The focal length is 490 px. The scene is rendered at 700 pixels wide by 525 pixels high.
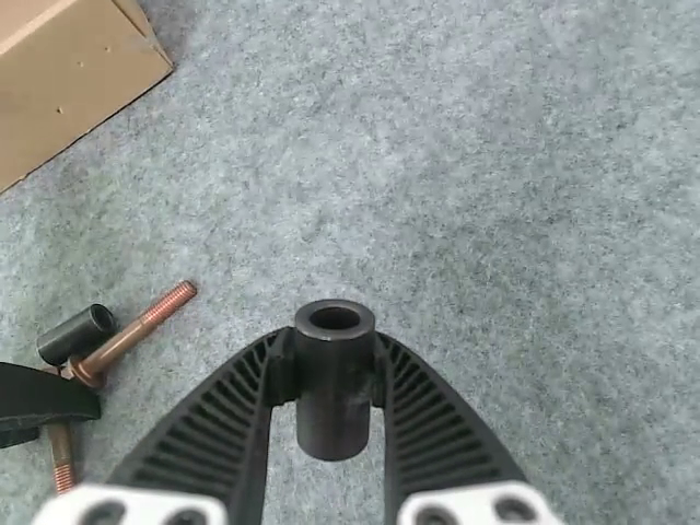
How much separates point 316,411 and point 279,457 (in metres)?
0.12

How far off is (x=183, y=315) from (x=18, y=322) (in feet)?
0.34

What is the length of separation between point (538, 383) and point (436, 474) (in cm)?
13.6

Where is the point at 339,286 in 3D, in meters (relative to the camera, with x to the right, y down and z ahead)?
(-0.010, 0.011, 0.238)

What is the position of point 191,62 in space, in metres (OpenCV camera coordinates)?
(-0.105, -0.125, 0.309)

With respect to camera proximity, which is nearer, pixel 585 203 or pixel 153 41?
pixel 585 203

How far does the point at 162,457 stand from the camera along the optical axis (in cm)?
8.0

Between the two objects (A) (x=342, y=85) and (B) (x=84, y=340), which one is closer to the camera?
(B) (x=84, y=340)

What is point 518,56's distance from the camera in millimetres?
253

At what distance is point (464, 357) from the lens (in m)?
0.21

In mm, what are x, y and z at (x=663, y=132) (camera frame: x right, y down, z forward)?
(137, -59, 224)

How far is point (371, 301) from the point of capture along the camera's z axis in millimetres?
232

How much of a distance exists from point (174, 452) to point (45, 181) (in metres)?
0.29

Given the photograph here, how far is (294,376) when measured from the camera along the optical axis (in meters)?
0.11

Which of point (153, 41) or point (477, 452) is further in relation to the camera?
point (153, 41)

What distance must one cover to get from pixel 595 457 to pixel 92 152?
0.31m

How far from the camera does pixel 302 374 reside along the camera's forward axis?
11.1 centimetres

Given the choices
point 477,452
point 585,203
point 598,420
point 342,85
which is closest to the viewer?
point 477,452

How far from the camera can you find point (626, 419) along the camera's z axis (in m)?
0.19

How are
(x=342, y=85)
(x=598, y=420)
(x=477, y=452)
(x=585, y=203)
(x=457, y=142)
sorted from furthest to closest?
1. (x=342, y=85)
2. (x=457, y=142)
3. (x=585, y=203)
4. (x=598, y=420)
5. (x=477, y=452)

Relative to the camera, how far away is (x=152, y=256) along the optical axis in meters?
0.27

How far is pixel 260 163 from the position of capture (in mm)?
271

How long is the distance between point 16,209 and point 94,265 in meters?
0.08
